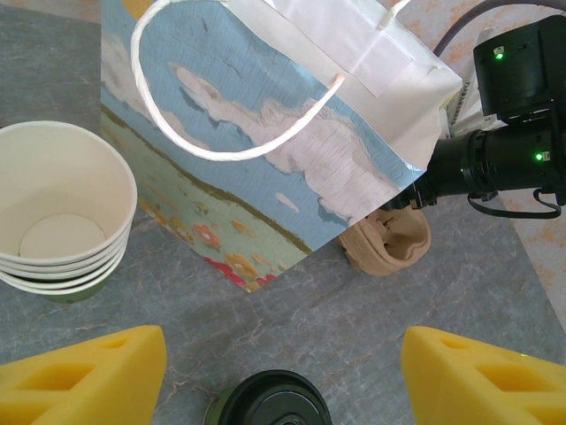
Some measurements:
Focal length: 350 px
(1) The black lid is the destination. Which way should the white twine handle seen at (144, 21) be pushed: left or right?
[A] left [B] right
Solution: [B] right
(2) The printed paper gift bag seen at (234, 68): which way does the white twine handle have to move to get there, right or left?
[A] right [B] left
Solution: [A] right
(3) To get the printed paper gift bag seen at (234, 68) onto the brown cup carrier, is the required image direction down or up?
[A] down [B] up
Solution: [A] down
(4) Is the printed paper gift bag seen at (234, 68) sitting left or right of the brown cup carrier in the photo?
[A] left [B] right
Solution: [A] left
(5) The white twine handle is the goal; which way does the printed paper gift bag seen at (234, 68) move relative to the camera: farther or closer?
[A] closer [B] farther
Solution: [A] closer
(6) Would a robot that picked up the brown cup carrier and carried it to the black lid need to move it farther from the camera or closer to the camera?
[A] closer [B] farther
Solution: [A] closer
